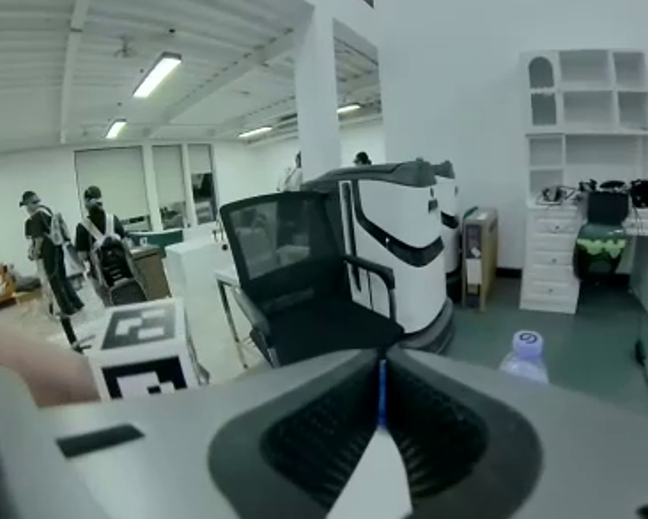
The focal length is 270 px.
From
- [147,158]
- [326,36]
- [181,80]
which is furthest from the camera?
[147,158]

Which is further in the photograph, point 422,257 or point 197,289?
point 197,289

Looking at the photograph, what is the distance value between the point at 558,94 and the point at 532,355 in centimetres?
205.3

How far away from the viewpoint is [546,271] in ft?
4.468

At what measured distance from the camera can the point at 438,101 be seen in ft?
6.235

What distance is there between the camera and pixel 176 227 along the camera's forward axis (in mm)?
5865

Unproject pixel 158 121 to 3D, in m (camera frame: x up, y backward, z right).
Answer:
(2.407, -4.374, -3.195)

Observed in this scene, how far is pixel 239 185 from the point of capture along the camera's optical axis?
238.51 inches

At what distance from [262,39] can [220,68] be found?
2.772 feet

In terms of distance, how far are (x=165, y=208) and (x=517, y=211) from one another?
6.405m

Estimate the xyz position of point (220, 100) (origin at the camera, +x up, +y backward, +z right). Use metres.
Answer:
(2.489, -3.871, -1.786)

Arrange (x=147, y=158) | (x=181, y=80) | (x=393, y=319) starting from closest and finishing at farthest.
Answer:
1. (x=393, y=319)
2. (x=181, y=80)
3. (x=147, y=158)

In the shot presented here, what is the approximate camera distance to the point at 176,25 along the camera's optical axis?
1.781m

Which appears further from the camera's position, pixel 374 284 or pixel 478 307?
pixel 478 307

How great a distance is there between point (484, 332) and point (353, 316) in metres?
0.928

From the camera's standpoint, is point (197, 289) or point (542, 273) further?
point (197, 289)

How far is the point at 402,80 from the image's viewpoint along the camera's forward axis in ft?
6.709

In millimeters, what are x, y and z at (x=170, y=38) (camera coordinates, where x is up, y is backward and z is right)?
(1988, -1951, -1582)

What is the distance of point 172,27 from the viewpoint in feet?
5.907

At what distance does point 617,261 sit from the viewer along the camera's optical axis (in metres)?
0.978

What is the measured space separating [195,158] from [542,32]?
21.447 ft

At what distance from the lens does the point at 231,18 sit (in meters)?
1.825

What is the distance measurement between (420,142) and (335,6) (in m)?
1.400
